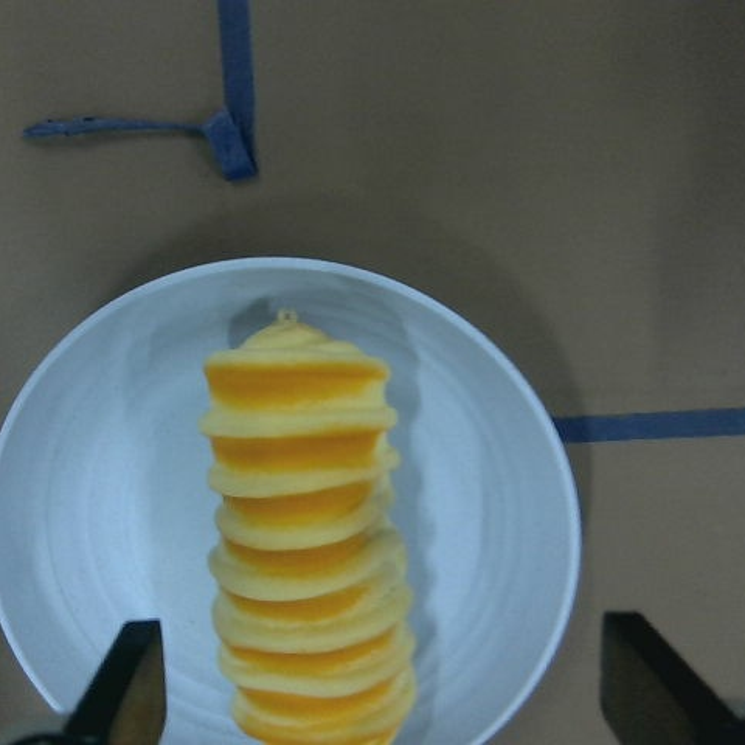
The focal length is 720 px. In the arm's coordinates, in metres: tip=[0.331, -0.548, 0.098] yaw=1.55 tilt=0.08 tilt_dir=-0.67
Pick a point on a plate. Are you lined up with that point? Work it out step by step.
Plate: pixel (98, 500)
Going straight down, the gripper lands at: (374, 536)
Error right in the picture ~ -0.098 m
Error up in the picture ~ -0.001 m
Picture right, in the arm's axes = (cos(yaw), sin(yaw)) = (cos(1.55), sin(1.55)) = (0.021, 1.000)
Picture up, in the arm's axes = (-sin(yaw), cos(yaw)) = (-1.000, 0.021)
Move = error right * picture right + error up * picture up = -0.098 * (0.021, 1.000) + (-0.001) * (-1.000, 0.021) = (-0.001, -0.098) m
Goal = tip + move = (0.331, -0.548) + (-0.001, -0.098) = (0.330, -0.646) m
Distance to move = sqrt((-0.001)**2 + (-0.098)**2) = 0.098 m
Lined up (within 0.02 m)? 0.098 >= 0.02, so no
